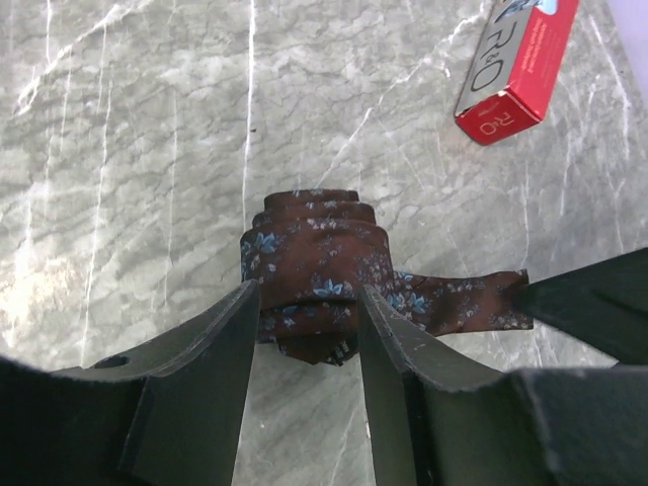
How far does the spot at pixel x=402, y=342 lie from the point of view of this shot? Answer in a sentence. The distance between the lens and the spot at pixel x=402, y=342 is 0.09 meters.
I need to know which is nearer the camera, the spot at pixel x=41, y=93 or the spot at pixel x=339, y=440. Answer in a sentence. The nearer to the camera, of the spot at pixel x=41, y=93 and the spot at pixel x=339, y=440, is the spot at pixel x=41, y=93.
Find the depth of the spot at pixel x=486, y=186. Answer in a sentence. The spot at pixel x=486, y=186 is at a depth of 0.31 meters.
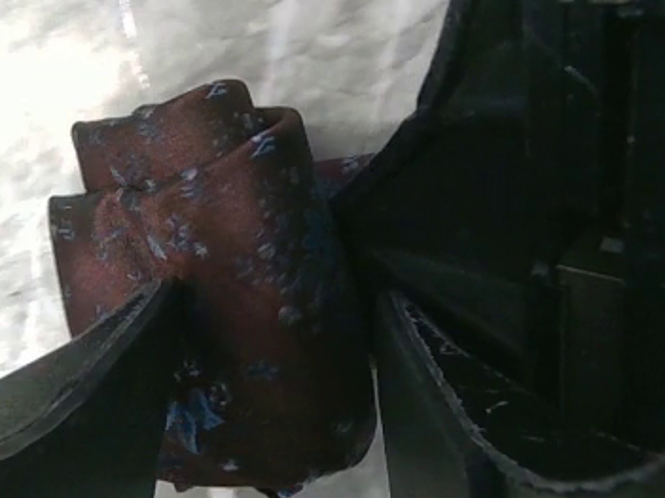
How far does the spot at pixel x=78, y=438 lie from the point of view of this shot? Answer in a sentence. The distance between the lens and the spot at pixel x=78, y=438 is 0.09 meters.
I need to know which is nearer the camera, the spot at pixel x=298, y=42 or the spot at pixel x=192, y=171. Answer in a sentence. The nearer to the camera, of the spot at pixel x=298, y=42 and the spot at pixel x=192, y=171, is the spot at pixel x=192, y=171.
Find the depth of the spot at pixel x=495, y=250. Answer in a sentence. The spot at pixel x=495, y=250 is at a depth of 0.13 meters.
